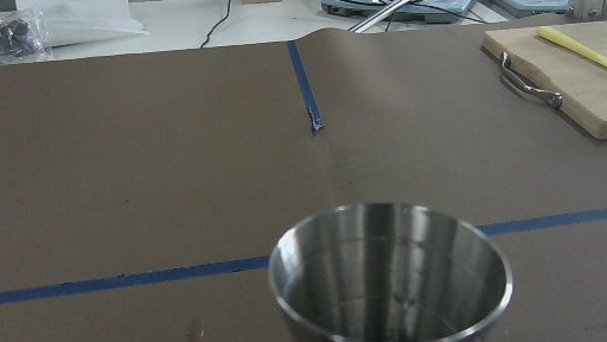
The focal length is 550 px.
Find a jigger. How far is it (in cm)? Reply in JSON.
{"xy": [390, 292], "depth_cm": 21.3}
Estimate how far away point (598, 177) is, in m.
0.387
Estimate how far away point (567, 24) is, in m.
0.640
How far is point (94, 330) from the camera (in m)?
0.281
